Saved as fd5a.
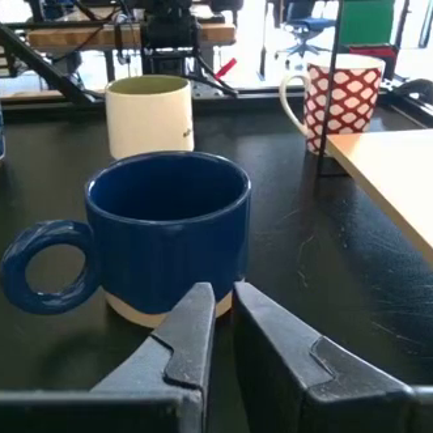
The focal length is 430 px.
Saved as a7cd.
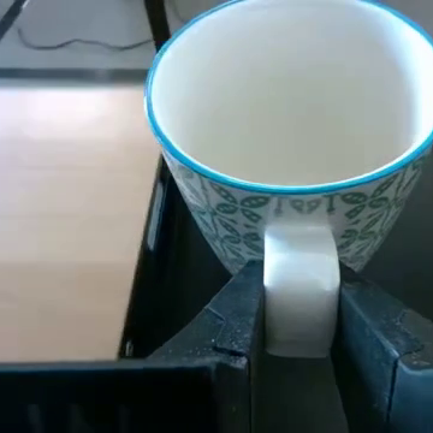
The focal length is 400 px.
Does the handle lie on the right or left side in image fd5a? left
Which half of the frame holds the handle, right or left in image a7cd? right
